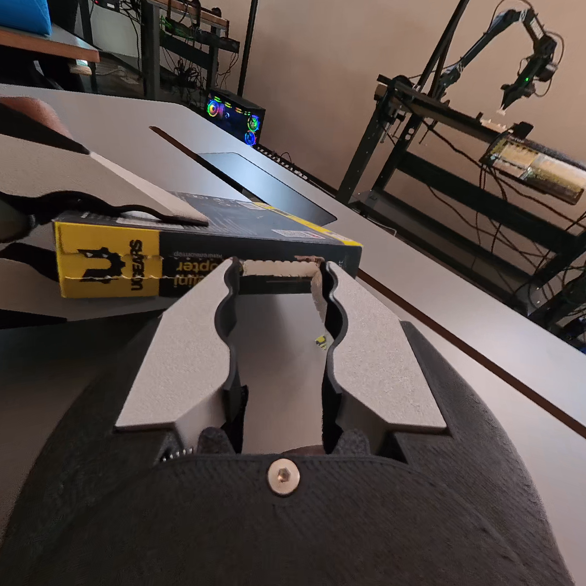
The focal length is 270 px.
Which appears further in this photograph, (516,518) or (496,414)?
(496,414)

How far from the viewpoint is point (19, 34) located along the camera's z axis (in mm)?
684

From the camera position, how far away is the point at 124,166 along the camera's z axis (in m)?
0.36

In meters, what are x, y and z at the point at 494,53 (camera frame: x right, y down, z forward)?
(1.243, -1.488, 1.725)

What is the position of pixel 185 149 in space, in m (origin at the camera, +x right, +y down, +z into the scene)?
(-0.192, -0.254, 0.475)

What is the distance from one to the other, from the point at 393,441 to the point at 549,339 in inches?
18.36

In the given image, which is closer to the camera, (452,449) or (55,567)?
(55,567)

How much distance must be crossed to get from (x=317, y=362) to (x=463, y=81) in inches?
96.80

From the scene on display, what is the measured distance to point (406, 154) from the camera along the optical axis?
74.47 inches

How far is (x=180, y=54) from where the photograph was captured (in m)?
2.41

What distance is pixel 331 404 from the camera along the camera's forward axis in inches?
2.96

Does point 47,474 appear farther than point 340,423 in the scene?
No

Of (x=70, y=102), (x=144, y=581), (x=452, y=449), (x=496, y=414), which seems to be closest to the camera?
(x=144, y=581)

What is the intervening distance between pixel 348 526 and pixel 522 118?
2.50 metres

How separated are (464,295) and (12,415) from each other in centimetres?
48.1

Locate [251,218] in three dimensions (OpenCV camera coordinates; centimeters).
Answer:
(-3.3, -5.8, 21.1)

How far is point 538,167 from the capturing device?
96.0 cm

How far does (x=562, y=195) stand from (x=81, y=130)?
1.28 meters

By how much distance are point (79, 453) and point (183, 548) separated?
31 millimetres

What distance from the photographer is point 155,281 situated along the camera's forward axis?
0.14 meters

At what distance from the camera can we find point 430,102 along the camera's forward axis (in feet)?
3.78

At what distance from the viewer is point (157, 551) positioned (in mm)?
42

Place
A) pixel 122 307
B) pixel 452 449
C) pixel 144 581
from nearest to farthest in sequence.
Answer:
1. pixel 144 581
2. pixel 452 449
3. pixel 122 307
